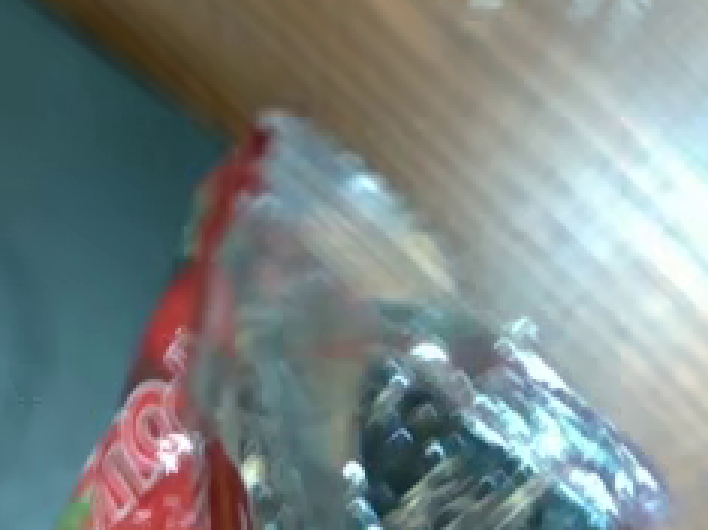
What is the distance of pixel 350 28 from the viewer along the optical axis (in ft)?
0.669

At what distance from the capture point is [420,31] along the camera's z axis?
20.4cm

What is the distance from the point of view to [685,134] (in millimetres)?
205

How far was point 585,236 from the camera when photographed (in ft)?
0.691

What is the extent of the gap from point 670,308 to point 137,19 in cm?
12.8

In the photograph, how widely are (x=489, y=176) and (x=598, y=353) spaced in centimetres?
4.5

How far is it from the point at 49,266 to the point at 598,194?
119 mm

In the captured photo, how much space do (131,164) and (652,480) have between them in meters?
0.132

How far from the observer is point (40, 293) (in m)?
0.214

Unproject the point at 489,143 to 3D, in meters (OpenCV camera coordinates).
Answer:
(0.027, -0.025, 0.207)

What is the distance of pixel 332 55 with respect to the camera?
0.673 ft

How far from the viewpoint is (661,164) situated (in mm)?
207

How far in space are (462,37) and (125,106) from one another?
0.235ft

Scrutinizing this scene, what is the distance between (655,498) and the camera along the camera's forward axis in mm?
222

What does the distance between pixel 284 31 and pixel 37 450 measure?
111 millimetres

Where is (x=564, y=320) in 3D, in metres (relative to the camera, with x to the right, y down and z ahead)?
(0.044, 0.012, 0.214)

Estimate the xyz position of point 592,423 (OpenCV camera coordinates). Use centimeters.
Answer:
(5.1, 3.4, 22.0)

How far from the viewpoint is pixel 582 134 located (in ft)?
0.677
